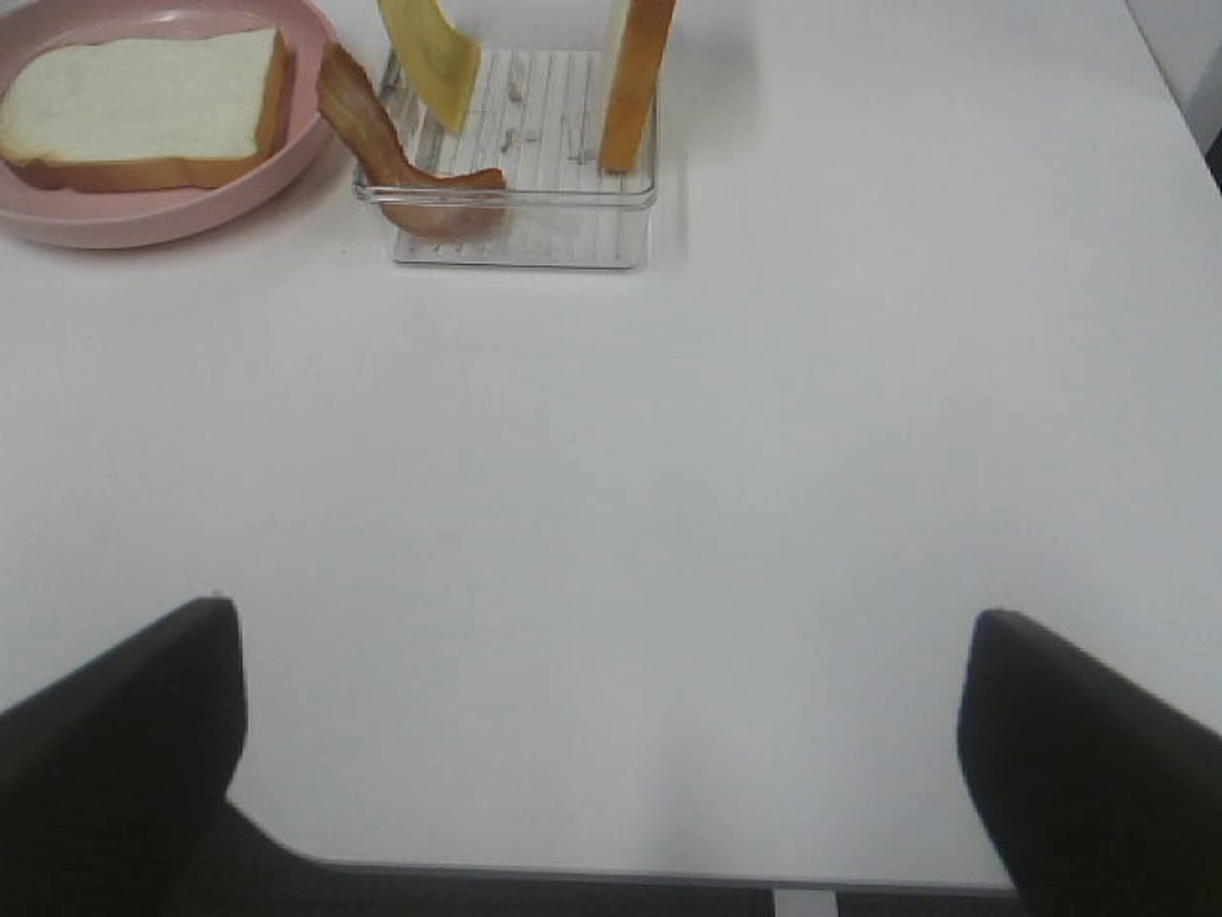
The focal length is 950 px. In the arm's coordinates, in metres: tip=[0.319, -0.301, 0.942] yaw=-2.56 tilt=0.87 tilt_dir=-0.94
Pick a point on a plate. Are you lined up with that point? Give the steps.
Plate: pixel (62, 218)
Spot straight below the gripper: (633, 844)
Offset right in the picture ≈ -0.250 m
Offset up in the picture ≈ 0.260 m
Picture right, in the arm's axes = (cos(yaw), sin(yaw)) = (cos(-2.56), sin(-2.56)) = (-0.836, -0.549)
Picture up, in the arm's axes = (-sin(yaw), cos(yaw)) = (0.549, -0.836)
Move = offset right * picture right + offset up * picture up = -0.250 * (-0.836, -0.549) + 0.260 * (0.549, -0.836) = (0.352, -0.080) m
New position = tip + move = (0.319, -0.301) + (0.352, -0.080) = (0.671, -0.381) m
Distance to move = sqrt(0.352^2 + (-0.080)^2) = 0.361 m
Lined up (within 0.02 m)? 0.361 >= 0.02, so no
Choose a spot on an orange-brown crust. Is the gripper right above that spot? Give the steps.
Orange-brown crust: pixel (172, 170)
Spot straight below the gripper: (633, 844)
Offset right in the picture ≈ -0.216 m
Offset up in the picture ≈ 0.303 m
Picture right, in the arm's axes = (cos(yaw), sin(yaw)) = (cos(-2.56), sin(-2.56)) = (-0.836, -0.549)
Picture up, in the arm's axes = (-sin(yaw), cos(yaw)) = (0.549, -0.836)
Move = offset right * picture right + offset up * picture up = -0.216 * (-0.836, -0.549) + 0.303 * (0.549, -0.836) = (0.347, -0.135) m
New position = tip + move = (0.319, -0.301) + (0.347, -0.135) = (0.666, -0.436) m
Distance to move = sqrt(0.347^2 + (-0.135)^2) = 0.372 m
Lined up (within 0.02 m)? 0.372 >= 0.02, so no
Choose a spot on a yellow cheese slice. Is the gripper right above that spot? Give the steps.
Yellow cheese slice: pixel (440, 58)
Spot straight below the gripper: (633, 844)
Offset right in the picture ≈ -0.093 m
Offset up in the picture ≈ 0.377 m
Picture right, in the arm's axes = (cos(yaw), sin(yaw)) = (cos(-2.56), sin(-2.56)) = (-0.836, -0.549)
Picture up, in the arm's axes = (-sin(yaw), cos(yaw)) = (0.549, -0.836)
Move = offset right * picture right + offset up * picture up = -0.093 * (-0.836, -0.549) + 0.377 * (0.549, -0.836) = (0.285, -0.264) m
New position = tip + move = (0.319, -0.301) + (0.285, -0.264) = (0.604, -0.565) m
Distance to move = sqrt(0.285^2 + (-0.264)^2) = 0.388 m
Lined up (within 0.02 m)? 0.388 >= 0.02, so no
